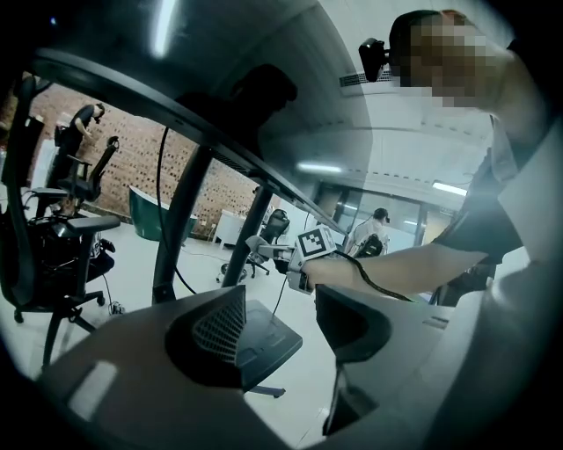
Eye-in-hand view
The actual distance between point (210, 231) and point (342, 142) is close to 3.21 meters.
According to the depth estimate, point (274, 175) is 0.21 meters from the camera.
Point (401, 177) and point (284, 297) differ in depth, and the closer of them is point (284, 297).
